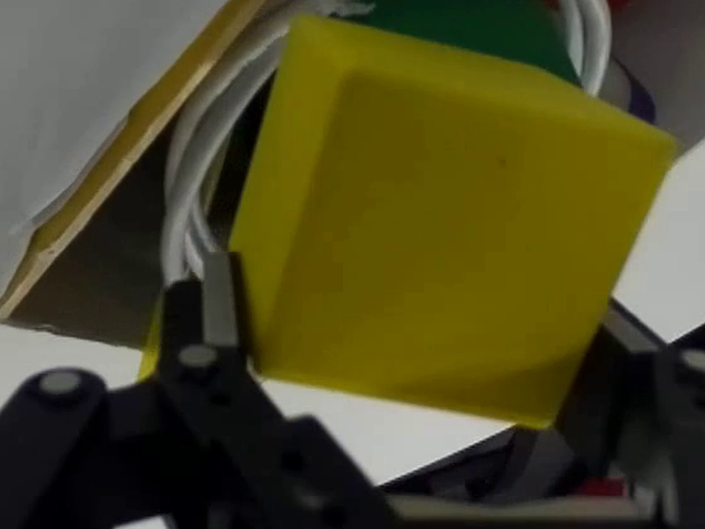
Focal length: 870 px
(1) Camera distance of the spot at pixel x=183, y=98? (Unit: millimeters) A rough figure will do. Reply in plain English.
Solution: 171 mm, roughly.
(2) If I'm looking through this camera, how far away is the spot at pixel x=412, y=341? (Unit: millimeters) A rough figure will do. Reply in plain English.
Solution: Approximately 144 mm.
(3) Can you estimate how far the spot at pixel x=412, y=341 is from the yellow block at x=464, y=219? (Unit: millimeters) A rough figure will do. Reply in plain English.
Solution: Best guess: 22 mm.
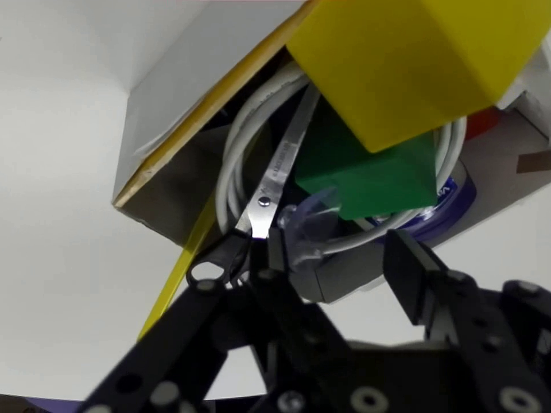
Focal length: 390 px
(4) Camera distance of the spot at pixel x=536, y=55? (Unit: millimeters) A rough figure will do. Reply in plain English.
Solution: 170 mm, roughly.
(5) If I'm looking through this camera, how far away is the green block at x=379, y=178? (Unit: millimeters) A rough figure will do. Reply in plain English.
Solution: Approximately 174 mm.
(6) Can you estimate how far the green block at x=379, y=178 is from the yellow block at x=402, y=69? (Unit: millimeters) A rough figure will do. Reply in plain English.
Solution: Best guess: 71 mm.
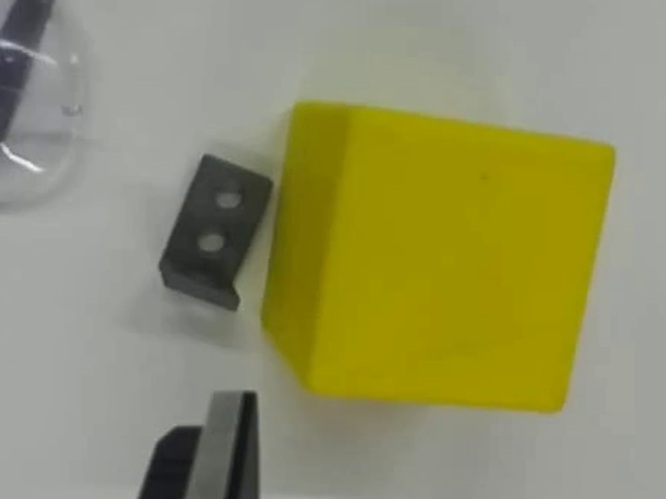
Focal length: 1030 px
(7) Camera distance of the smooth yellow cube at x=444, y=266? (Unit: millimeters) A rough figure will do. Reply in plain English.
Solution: 175 mm, roughly.
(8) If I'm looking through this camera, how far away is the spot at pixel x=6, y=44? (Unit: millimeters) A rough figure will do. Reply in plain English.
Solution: Approximately 202 mm.
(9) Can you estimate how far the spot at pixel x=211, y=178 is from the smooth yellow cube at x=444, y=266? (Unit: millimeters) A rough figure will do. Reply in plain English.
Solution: Best guess: 60 mm.
